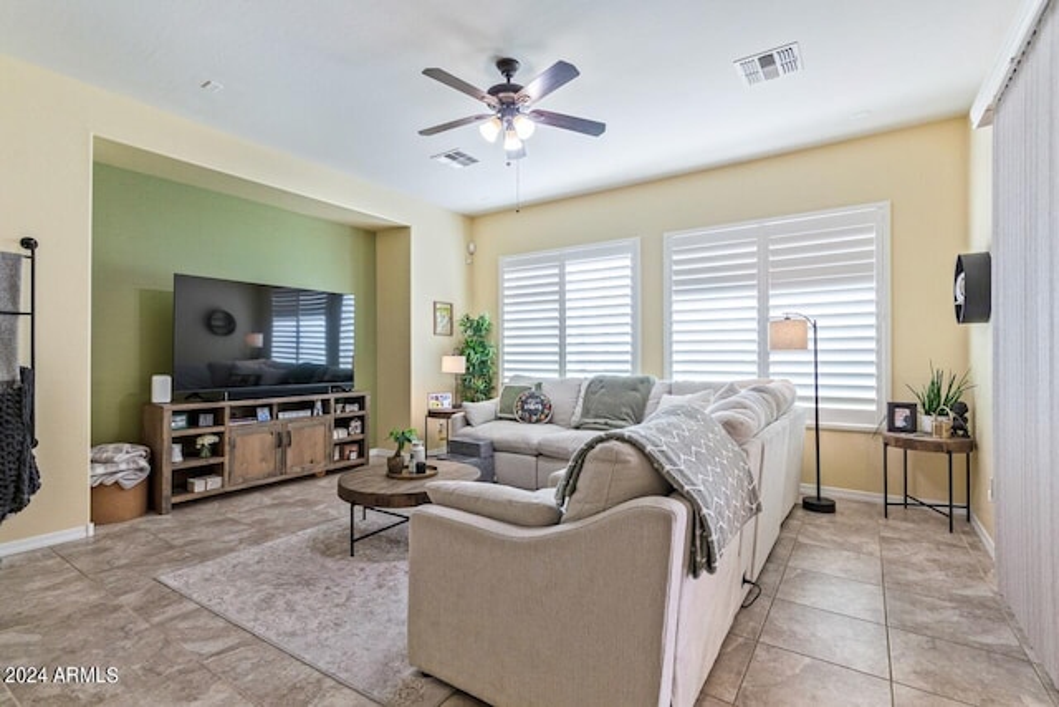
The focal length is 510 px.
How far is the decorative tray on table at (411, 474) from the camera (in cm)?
324.4
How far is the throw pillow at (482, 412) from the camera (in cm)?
510.5
